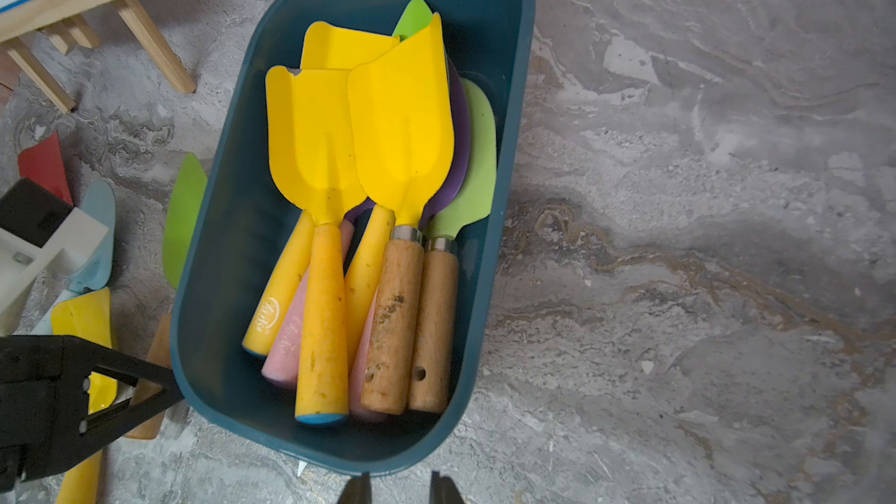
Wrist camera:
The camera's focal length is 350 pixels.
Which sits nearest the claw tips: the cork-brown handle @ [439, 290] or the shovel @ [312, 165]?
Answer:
For the cork-brown handle @ [439, 290] versus the shovel @ [312, 165], the item nearer the tool tip is the cork-brown handle.
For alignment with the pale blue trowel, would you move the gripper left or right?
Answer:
Compared with the jaws, the pale blue trowel is off to the left.
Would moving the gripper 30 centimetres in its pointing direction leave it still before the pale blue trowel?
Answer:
no
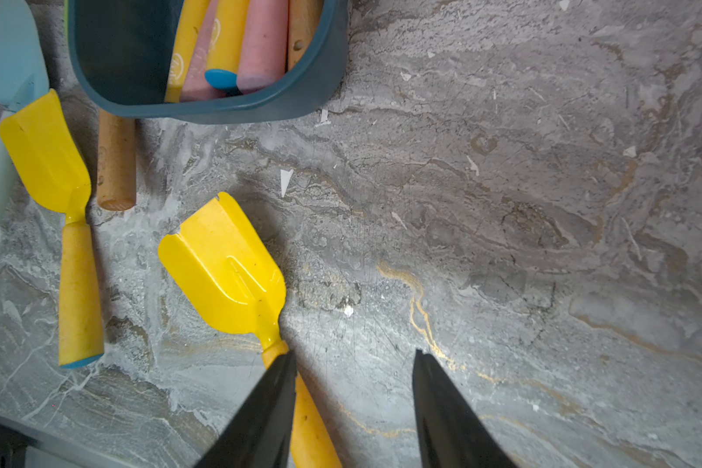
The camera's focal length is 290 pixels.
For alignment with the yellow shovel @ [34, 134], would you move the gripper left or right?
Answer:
Compared with the jaws, the yellow shovel @ [34, 134] is off to the left.
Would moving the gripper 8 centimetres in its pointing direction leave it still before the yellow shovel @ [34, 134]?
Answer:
yes
